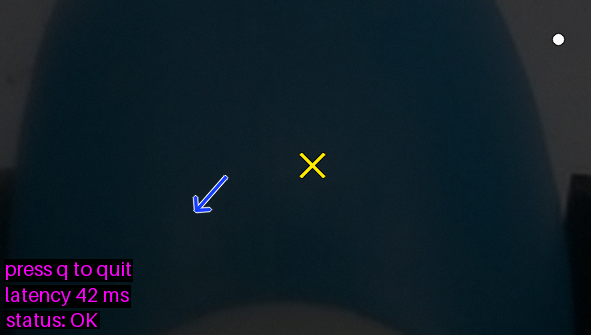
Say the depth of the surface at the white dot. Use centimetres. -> About 22.2 cm.
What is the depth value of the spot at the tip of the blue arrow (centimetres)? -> About 7.1 cm.
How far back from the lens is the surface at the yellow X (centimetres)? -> About 7.2 cm.
